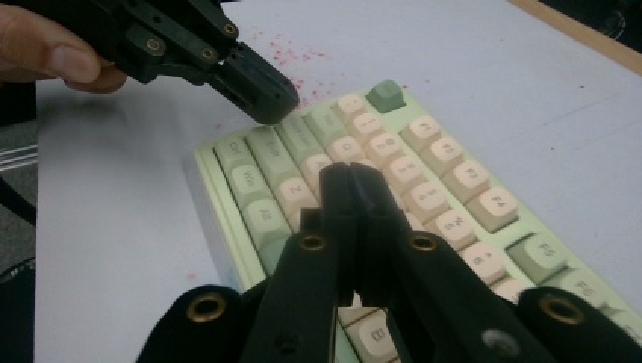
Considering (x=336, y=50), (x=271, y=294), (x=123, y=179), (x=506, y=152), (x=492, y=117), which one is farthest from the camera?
(x=336, y=50)

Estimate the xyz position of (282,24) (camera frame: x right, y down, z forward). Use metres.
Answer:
(-0.037, -0.153, 0.322)

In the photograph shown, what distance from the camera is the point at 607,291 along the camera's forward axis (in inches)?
5.19

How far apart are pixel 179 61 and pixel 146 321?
11.8 cm

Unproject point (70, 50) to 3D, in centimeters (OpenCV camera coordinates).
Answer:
(-9.8, -5.1, 12.8)

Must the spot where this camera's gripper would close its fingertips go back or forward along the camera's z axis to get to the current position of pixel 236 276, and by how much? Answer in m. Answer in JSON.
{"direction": "forward", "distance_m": 0.042}

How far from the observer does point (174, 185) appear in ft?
0.642

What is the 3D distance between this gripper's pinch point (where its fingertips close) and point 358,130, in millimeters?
85

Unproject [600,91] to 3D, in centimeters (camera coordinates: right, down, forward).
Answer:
(24.9, -8.0, 29.0)

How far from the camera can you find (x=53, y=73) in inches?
5.28

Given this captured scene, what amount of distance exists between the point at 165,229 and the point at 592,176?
0.910 feet

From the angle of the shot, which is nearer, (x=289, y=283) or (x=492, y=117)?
(x=289, y=283)

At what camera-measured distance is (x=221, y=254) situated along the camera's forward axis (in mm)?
170

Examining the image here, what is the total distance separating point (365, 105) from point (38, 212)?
197mm

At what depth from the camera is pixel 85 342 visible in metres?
0.141

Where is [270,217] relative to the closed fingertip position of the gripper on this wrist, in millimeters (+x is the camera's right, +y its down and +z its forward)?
(-32, 10, 41)

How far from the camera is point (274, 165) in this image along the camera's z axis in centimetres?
17.2

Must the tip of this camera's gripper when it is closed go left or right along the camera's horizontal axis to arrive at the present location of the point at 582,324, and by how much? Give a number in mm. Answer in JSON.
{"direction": "right", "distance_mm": 34}

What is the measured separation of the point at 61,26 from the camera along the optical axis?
5.06 inches

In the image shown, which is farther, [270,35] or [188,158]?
[270,35]

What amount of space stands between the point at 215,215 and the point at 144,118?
0.366ft

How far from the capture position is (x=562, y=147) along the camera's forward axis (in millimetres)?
241

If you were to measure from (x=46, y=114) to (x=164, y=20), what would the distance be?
15.1 centimetres

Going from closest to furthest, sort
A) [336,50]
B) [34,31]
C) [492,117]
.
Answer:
[34,31] → [492,117] → [336,50]

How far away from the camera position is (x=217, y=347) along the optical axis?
51mm

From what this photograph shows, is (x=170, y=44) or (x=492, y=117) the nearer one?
(x=170, y=44)

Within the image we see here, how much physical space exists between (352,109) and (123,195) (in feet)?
0.467
